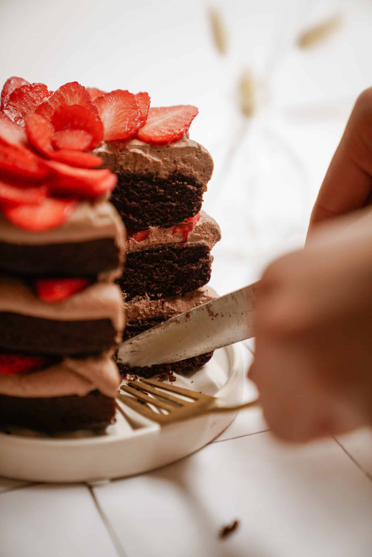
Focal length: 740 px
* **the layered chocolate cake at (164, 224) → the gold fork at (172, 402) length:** 9.6cm
